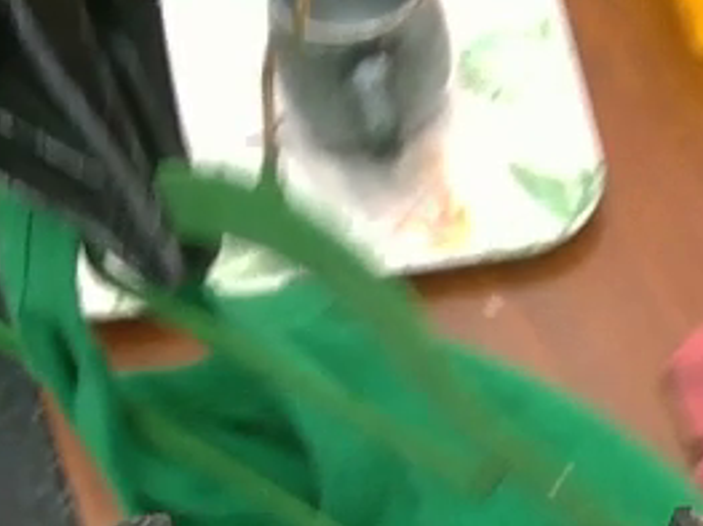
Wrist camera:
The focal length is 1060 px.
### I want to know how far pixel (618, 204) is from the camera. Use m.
Pixel (618, 204) sits about 0.555 metres away.

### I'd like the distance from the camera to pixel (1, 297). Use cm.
Roughly 57.3 centimetres.

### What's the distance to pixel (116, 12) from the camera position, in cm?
28.3 centimetres from the camera.

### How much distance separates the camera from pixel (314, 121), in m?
Approximately 0.576 metres.

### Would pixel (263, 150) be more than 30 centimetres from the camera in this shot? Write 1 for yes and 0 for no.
1

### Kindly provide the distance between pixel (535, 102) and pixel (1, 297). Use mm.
Just about 309 millimetres.

